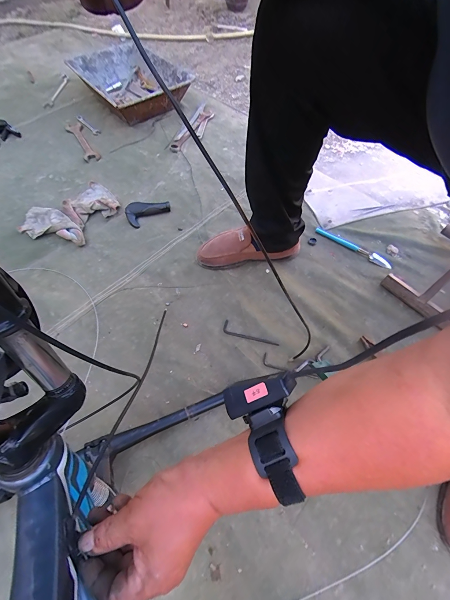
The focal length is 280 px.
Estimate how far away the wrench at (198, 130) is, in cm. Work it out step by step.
Edges: (169, 148), (214, 115)
Physical size across the line of sight ≈ 20.0 cm
Size in pixels = √((214 − 169)² + (148 − 115)²) = 56 px
Depth = focal length × physical size ÷ size in pixels = 280 × 20.0 ÷ 56 = 100.0 cm
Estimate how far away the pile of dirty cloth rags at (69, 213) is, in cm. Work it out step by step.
Edges: (20, 233), (112, 194)
Physical size across the line of sight ≈ 28.6 cm
Size in pixels = √((112 − 20)² + (233 − 194)²) = 100 px
Depth = focal length × physical size ÷ size in pixels = 280 × 28.6 ÷ 100 = 80.1 cm
